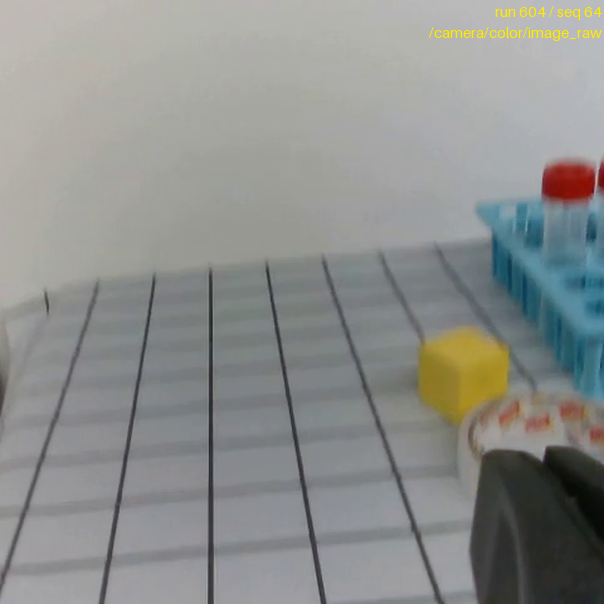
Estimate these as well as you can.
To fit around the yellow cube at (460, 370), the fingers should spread 6 cm.
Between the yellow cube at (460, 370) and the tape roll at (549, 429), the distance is 6 cm.
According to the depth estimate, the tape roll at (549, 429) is 43 cm from the camera.
